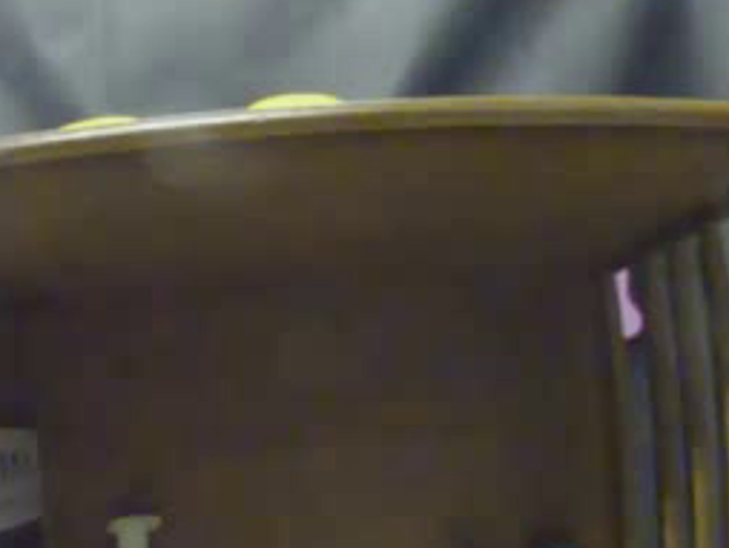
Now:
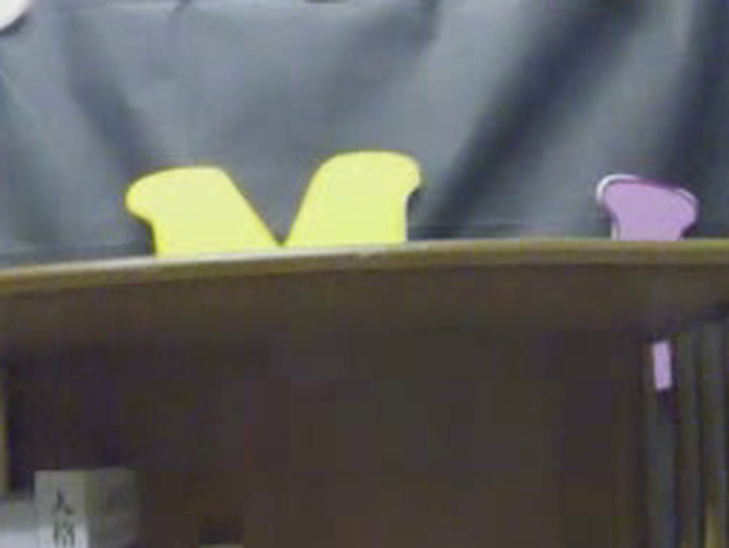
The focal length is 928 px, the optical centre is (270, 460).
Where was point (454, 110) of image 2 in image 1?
[387, 49]
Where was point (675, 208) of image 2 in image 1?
hidden
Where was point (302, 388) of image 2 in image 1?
[220, 333]
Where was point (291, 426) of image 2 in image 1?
[208, 376]
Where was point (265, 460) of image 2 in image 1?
[181, 416]
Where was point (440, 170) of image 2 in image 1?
hidden
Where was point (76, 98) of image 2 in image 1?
out of view
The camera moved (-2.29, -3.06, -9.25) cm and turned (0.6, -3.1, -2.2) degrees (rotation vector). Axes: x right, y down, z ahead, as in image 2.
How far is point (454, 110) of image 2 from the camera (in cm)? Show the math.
In image 1: (387, 49)
Lens distortion: too large to triangulate
Depth by eye: about 107.8 cm
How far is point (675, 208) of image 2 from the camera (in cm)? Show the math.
In image 1: hidden, so can't triangulate
Depth by eye: about 106.3 cm
